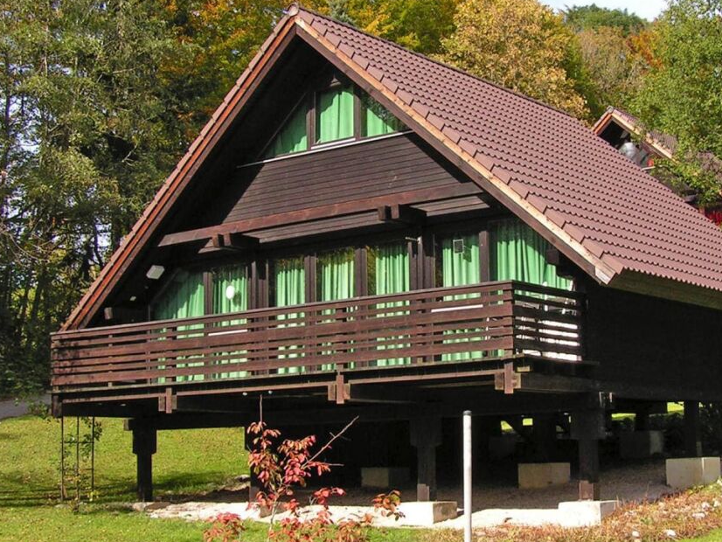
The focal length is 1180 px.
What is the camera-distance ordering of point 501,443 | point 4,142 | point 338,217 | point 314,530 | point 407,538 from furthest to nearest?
point 4,142, point 501,443, point 338,217, point 407,538, point 314,530

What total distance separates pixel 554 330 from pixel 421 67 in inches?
262

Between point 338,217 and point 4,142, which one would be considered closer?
point 338,217

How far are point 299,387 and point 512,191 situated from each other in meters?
4.50

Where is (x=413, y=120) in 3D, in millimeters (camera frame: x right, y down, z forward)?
(810, -2348, 18394)

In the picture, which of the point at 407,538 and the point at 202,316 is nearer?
the point at 407,538

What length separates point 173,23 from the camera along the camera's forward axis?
41.3m

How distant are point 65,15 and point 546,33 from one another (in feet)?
58.4

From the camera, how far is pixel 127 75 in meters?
36.0

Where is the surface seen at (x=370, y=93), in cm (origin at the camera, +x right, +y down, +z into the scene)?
(15, -289, 1922)

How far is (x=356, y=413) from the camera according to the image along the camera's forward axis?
20.2 m

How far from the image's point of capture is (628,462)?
22518 mm

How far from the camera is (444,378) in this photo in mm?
16725

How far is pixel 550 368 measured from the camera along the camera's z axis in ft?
56.8

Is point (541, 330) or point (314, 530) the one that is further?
point (541, 330)

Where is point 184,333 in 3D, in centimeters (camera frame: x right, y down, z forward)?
(-293, 104, 1985)

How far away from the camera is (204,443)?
29.3 meters

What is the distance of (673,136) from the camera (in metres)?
39.0

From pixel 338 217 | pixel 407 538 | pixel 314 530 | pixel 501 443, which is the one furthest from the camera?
pixel 501 443

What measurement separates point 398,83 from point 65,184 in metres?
17.0

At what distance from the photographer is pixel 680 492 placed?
18.7 m

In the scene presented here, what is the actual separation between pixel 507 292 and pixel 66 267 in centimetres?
2673

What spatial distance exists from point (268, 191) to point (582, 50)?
40.0 metres
